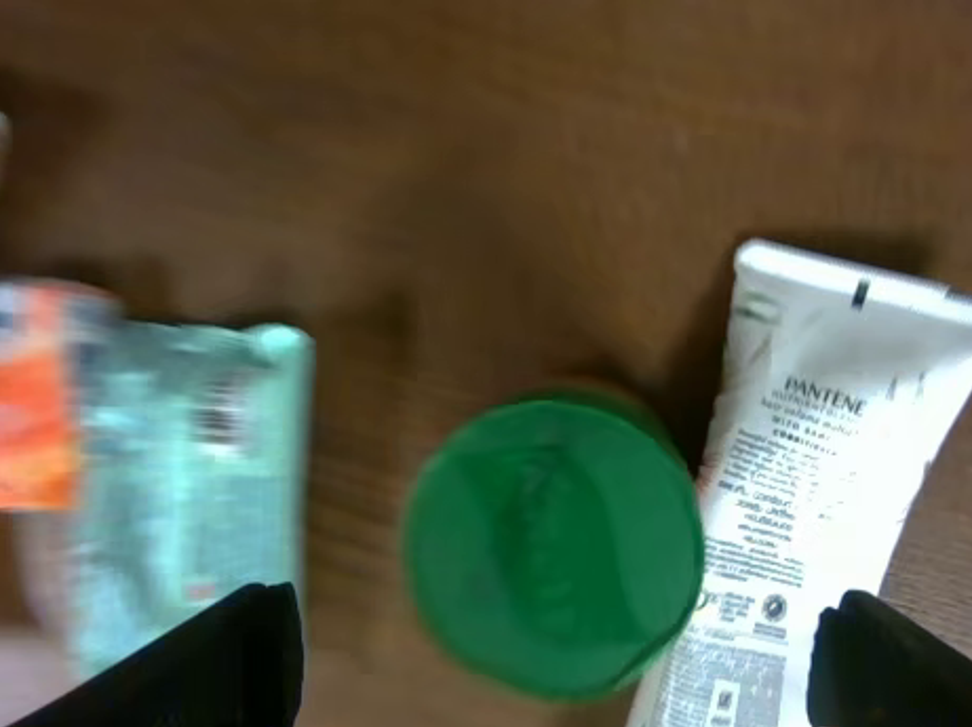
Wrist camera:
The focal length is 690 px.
### Which direction of camera yaw, left or right, would bring the white tube closer to the middle of the image?
right

### Treating the image as a 2D array with row 0 at the bottom, is the white tube in a lower-numbered row than the green lid?
no

### If a cursor that belongs on the white tube sat on the green lid instead, which way would it be off, left or right?
left

